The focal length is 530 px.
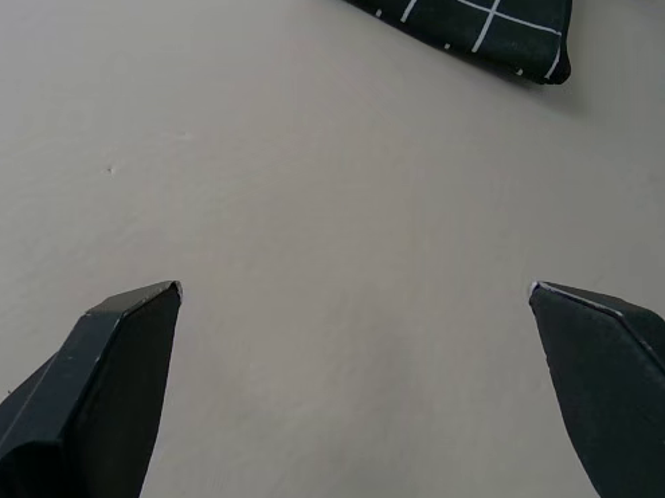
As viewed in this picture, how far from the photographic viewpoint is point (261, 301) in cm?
15.5

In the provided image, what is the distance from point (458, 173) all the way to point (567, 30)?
0.110m

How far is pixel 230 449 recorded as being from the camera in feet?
0.432

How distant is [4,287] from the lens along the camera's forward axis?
0.441 ft

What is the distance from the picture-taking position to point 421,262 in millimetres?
180

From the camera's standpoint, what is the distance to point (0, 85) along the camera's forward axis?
0.162 meters

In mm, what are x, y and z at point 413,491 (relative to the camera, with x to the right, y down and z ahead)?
(22, 66, 140)

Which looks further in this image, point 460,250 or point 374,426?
point 460,250

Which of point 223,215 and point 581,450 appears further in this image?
point 223,215

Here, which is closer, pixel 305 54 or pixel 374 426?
pixel 374 426

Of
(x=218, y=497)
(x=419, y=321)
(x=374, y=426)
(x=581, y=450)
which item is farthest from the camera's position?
(x=419, y=321)

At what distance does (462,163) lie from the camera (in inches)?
8.22

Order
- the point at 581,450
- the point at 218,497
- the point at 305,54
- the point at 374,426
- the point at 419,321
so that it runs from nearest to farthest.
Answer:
the point at 581,450 < the point at 218,497 < the point at 374,426 < the point at 419,321 < the point at 305,54

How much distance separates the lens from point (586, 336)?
8.3 cm

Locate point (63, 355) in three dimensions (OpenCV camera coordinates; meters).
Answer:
(-0.035, 0.014, 0.067)

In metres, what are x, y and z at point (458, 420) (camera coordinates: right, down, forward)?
(0.037, 0.051, 0.155)

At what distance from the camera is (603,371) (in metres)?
0.078

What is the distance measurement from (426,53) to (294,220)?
112 mm

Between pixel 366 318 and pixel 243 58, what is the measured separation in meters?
0.108

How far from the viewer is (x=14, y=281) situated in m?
0.136

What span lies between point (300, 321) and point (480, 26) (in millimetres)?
168

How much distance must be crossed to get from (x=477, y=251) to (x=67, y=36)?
158 mm

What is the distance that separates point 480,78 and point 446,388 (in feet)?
0.474
